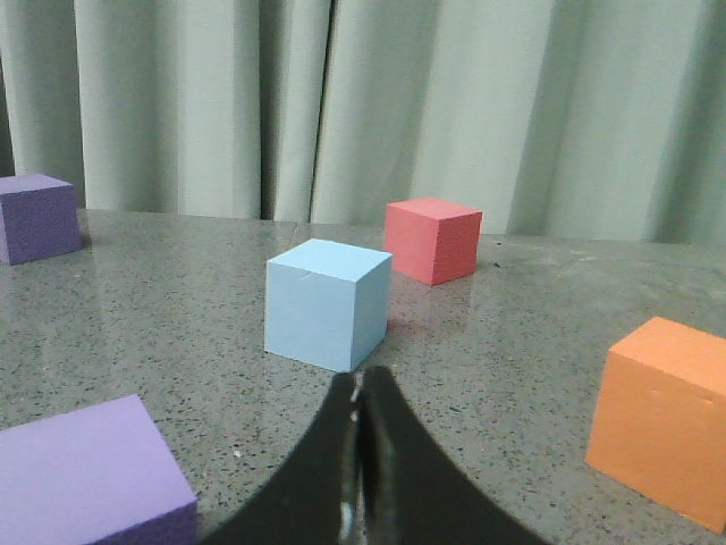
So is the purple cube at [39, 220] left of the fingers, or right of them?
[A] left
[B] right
[A] left
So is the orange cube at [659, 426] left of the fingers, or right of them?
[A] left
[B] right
[B] right
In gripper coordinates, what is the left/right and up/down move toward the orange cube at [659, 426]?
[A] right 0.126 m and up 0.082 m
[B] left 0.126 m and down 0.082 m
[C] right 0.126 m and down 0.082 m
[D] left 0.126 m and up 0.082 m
[C] right 0.126 m and down 0.082 m
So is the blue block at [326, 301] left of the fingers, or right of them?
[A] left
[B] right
[A] left
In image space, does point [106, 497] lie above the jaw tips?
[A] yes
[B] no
[B] no
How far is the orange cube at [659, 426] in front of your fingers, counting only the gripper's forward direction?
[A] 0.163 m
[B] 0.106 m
[B] 0.106 m
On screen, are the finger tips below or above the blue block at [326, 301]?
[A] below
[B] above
[A] below
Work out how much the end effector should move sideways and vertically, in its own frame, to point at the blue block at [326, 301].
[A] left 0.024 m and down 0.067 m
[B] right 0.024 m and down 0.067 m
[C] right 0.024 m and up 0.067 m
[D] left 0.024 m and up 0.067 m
[A] left 0.024 m and down 0.067 m
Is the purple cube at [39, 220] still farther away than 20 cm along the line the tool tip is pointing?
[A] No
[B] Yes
[B] Yes
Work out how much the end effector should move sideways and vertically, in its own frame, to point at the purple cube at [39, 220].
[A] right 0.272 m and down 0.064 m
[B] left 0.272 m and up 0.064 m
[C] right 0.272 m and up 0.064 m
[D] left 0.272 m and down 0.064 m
[D] left 0.272 m and down 0.064 m
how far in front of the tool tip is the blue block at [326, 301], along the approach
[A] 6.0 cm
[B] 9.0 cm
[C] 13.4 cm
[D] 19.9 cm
[D] 19.9 cm
